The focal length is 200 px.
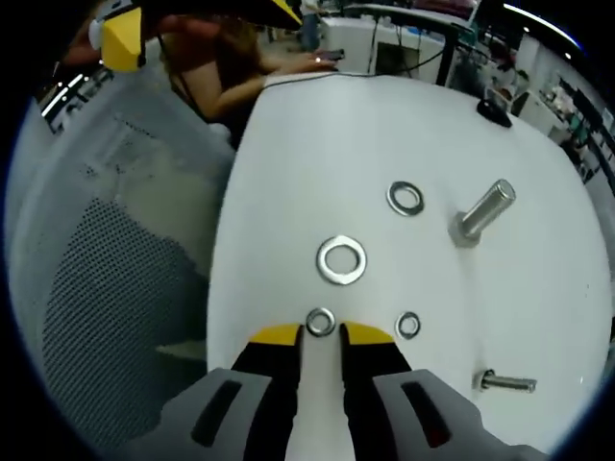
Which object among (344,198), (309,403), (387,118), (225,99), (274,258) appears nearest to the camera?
(309,403)

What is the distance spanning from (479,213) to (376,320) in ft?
0.360

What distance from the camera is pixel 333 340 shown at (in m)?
0.120

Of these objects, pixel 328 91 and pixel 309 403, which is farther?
pixel 328 91

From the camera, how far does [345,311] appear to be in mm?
128

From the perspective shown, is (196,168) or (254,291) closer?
(254,291)

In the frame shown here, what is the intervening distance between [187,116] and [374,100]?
0.822 feet

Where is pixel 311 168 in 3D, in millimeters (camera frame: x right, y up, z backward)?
(-3, 62, -185)

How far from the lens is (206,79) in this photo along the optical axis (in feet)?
1.123

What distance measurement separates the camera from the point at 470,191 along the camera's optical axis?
0.549 feet

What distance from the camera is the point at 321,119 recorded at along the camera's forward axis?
22.3 cm

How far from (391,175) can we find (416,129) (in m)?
0.105

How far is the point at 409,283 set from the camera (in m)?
0.133

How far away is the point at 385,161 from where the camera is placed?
7.31 inches

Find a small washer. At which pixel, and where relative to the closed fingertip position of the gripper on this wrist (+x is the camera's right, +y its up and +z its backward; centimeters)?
[320, 322], offset (0.0, 0.4, 0.0)

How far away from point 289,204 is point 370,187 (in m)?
0.072

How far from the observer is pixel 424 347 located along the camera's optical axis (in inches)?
4.40

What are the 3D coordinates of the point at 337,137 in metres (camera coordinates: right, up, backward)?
(0.025, 0.106, -0.205)

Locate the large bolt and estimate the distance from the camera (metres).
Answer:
[480,213], 0.113 metres

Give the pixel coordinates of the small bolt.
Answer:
(504,382)
